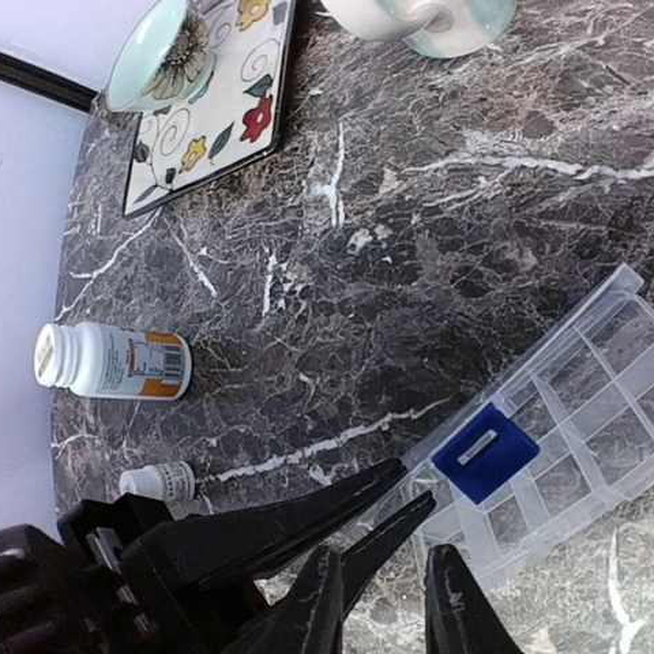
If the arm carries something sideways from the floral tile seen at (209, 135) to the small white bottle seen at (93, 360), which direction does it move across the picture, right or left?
left
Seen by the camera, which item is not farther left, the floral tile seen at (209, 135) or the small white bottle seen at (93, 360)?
the floral tile
